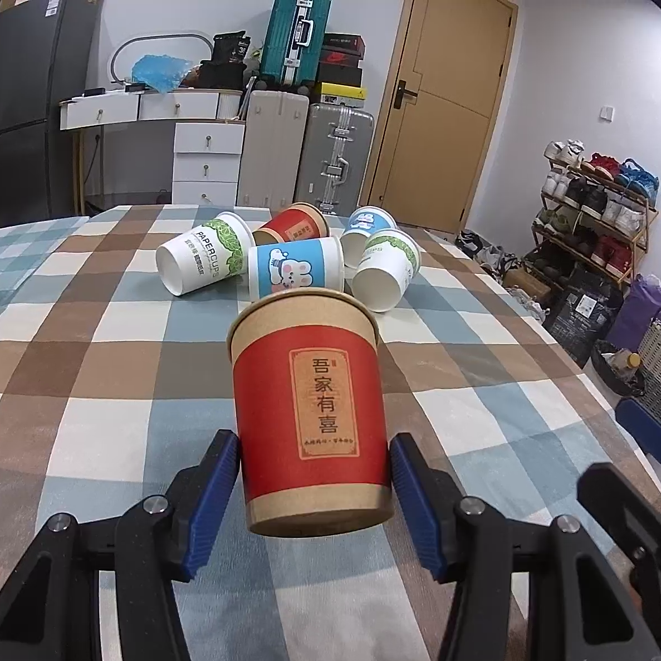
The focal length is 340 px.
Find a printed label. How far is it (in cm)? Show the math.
Pixel: (321, 373)
Endpoints: (294, 406), (353, 400)
Span in the image = sqrt((353 - 294)^2 + (406 - 400)^2) = 59 px
True span ≈ 2.0 cm
Distance = focal length * true span / span in the image = 340 * 2.0 / 59 = 11.5 cm
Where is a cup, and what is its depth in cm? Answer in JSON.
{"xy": [206, 255], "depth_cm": 31.4}
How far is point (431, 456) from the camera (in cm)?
22.3
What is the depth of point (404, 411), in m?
0.25
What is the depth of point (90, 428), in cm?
19.5
